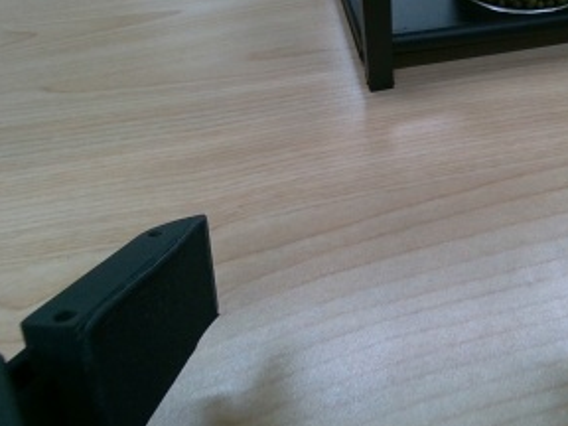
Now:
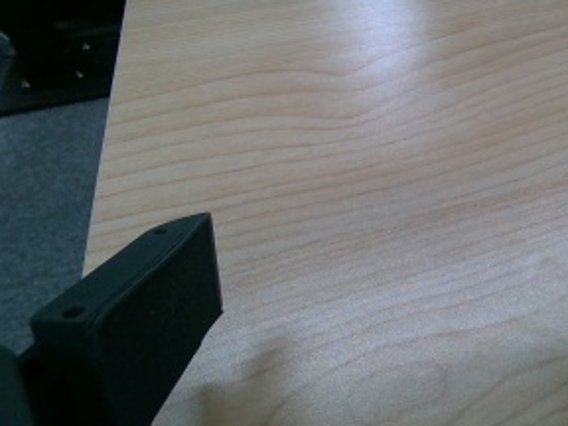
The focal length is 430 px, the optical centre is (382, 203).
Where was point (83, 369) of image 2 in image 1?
on the gripper
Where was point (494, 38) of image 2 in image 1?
[252, 243]
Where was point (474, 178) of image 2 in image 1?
out of view
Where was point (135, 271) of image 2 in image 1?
on the gripper
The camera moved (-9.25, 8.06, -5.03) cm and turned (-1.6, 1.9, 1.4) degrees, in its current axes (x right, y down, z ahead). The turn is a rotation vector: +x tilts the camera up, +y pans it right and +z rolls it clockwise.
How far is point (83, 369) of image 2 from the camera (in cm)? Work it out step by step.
Match in image 1: it moves with the camera, so can't triangulate
Depth by eye ≈ 5.7 cm
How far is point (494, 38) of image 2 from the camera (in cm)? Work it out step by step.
Match in image 1: (252, 243)
Lens distortion: small
Without the rotation = (252, 243) rotated by (1.6, -1.9, -1.4) degrees = (237, 235)
Parallax in x = 237 - 494 = -257 px
Pixels from centre = 237 - 382 = -145 px
Depth = (focal length · move right - pixels from centre · move ahead) / parallax = (430 · (-9.25) - (-145) · (-5.03)) / (-257) = (-3977.5 - 729.35) / (-257) = -4706.85 / (-257) = 18.3 cm
